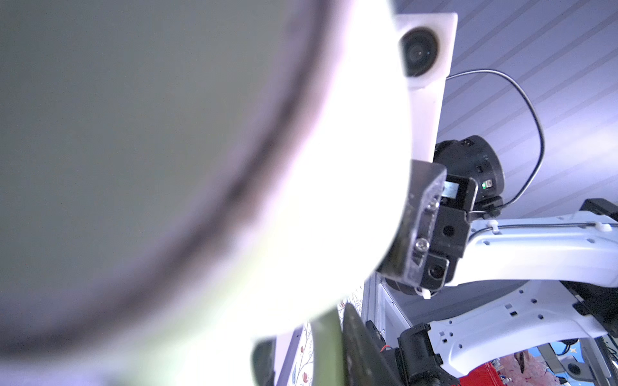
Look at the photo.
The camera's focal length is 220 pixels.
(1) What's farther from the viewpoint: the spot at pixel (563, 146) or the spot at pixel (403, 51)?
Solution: The spot at pixel (563, 146).
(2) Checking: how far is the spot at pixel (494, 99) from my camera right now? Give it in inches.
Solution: 19.7 inches.
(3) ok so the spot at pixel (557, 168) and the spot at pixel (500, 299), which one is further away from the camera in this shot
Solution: The spot at pixel (557, 168).
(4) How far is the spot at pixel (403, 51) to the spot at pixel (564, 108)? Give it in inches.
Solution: 24.3 inches.
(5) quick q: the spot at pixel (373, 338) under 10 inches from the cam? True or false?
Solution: False.
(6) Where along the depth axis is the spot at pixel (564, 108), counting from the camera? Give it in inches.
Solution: 18.5 inches.
